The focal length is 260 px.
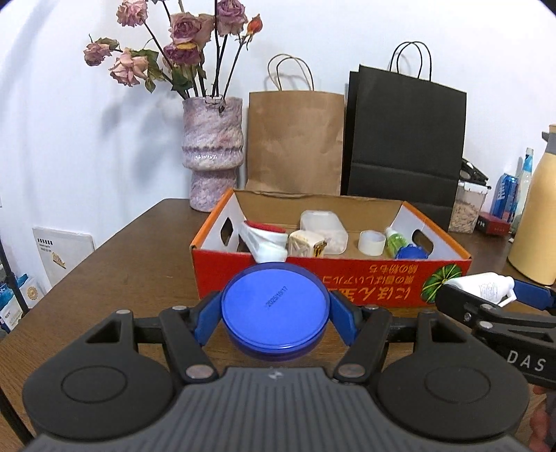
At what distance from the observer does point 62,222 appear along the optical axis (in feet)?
2.430

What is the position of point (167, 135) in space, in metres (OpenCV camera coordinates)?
(-0.283, -0.251, 0.599)

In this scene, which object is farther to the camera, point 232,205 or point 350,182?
point 350,182

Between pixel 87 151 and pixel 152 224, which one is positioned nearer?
pixel 152 224

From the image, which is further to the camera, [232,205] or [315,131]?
[315,131]

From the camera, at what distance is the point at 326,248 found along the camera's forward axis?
0.392 m

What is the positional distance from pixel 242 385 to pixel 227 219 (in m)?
0.346

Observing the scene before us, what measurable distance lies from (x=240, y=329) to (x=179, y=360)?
0.067 meters

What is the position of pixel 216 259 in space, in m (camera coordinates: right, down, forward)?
(-0.060, 0.028, 0.254)

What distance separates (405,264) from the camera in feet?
0.833

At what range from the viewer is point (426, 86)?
1.323 ft

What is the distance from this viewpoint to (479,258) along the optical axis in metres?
0.406

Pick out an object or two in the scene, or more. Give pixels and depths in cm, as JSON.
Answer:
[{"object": "black bag", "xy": [403, 135], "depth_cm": 45.0}, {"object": "red cardboard box", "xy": [348, 278], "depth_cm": 26.2}, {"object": "wooden table", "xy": [122, 260], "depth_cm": 34.8}, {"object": "brown paper bag", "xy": [295, 142], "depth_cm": 51.9}, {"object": "round blue tin", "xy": [275, 308], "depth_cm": 13.9}]

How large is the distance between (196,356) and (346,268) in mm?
212

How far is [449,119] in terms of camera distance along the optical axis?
0.417m

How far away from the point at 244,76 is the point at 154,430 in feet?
2.101

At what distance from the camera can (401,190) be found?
0.491m

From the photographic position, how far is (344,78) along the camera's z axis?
511 millimetres
